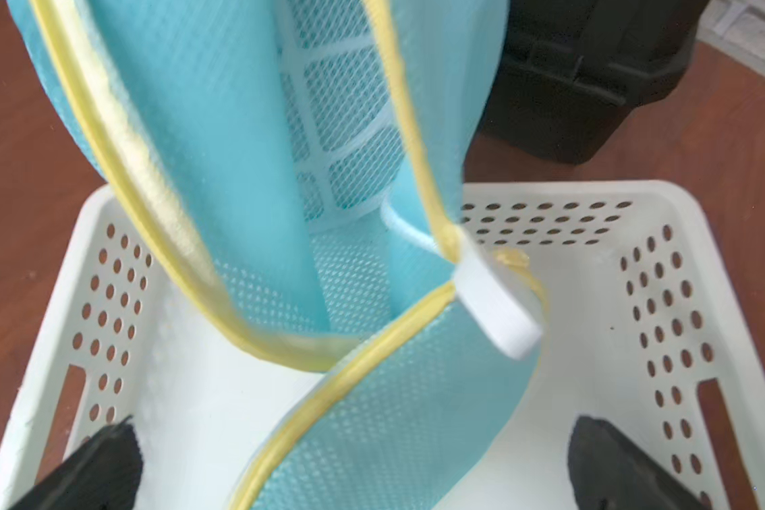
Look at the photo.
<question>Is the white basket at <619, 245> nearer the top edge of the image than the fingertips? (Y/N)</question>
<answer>Y</answer>
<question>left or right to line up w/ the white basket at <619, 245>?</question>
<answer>right</answer>
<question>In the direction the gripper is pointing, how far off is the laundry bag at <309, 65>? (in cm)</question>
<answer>8.9 cm</answer>
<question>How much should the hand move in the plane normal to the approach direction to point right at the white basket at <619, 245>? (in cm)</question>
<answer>16.4 cm right / 6.8 cm down</answer>
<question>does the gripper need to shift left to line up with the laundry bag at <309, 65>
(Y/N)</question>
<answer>Y</answer>
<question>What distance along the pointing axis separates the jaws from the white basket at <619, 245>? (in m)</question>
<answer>0.180 m</answer>
